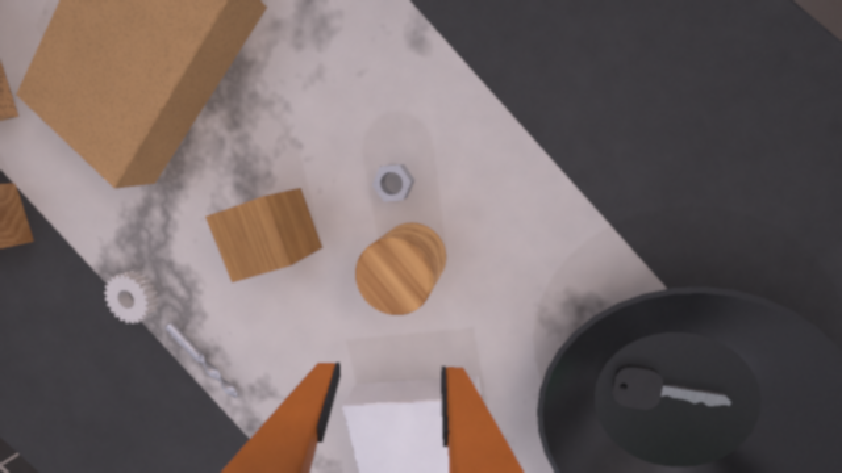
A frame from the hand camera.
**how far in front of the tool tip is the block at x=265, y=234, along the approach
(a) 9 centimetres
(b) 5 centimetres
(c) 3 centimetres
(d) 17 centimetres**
a

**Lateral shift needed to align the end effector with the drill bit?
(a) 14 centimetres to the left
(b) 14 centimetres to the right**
a

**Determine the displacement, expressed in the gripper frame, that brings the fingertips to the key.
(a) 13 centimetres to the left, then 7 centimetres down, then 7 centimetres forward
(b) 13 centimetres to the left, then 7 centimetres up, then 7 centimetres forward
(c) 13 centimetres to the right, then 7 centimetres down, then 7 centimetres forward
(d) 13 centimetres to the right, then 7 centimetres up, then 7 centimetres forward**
c

